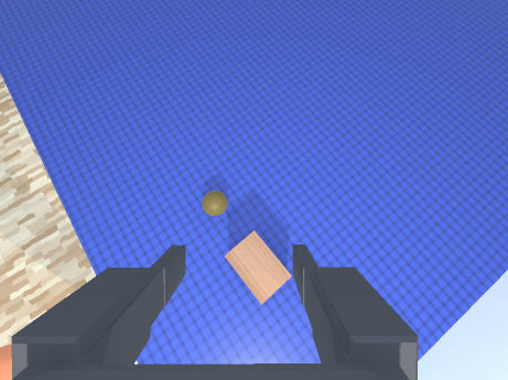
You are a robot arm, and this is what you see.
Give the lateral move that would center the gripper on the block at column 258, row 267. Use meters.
right by 0.012 m
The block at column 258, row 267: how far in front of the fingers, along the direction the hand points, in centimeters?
21.5 cm
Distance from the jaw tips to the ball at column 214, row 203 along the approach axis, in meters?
0.281 m
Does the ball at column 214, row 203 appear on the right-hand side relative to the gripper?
no
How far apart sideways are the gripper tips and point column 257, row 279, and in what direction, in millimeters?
right by 11 mm
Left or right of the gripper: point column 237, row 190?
left
